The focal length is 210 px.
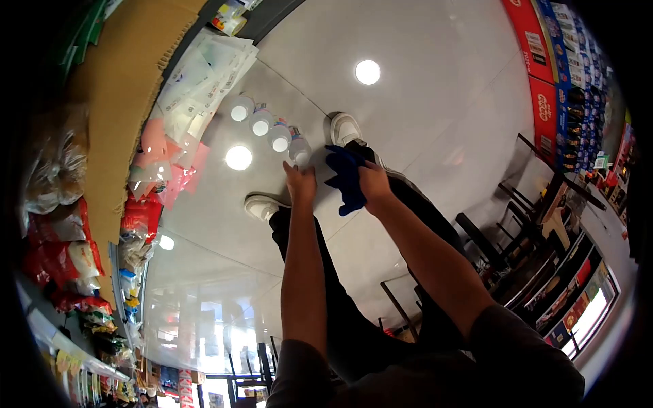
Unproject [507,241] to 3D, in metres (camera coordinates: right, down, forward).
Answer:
(2.424, 0.412, 1.965)

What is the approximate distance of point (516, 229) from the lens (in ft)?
5.50

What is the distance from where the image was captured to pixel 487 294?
237mm

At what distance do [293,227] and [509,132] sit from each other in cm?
146.1

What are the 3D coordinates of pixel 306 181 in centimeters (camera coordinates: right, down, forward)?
(-4.3, -6.7, 47.9)

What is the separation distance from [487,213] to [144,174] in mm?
2904

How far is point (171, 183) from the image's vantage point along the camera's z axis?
0.48 meters

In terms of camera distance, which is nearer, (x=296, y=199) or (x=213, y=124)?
(x=296, y=199)

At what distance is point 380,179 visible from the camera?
0.39 m

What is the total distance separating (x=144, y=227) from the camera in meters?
0.47

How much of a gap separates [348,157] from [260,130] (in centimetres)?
21.3

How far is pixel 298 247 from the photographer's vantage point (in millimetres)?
404

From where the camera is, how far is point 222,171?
69.4cm

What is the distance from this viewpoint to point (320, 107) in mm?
627

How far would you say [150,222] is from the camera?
0.46m

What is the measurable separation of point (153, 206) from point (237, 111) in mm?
387

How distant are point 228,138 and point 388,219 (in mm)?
579

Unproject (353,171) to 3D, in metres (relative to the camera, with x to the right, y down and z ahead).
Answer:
(0.061, -0.085, 0.447)

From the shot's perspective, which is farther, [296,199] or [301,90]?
[301,90]

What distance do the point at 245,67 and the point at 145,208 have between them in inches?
18.89
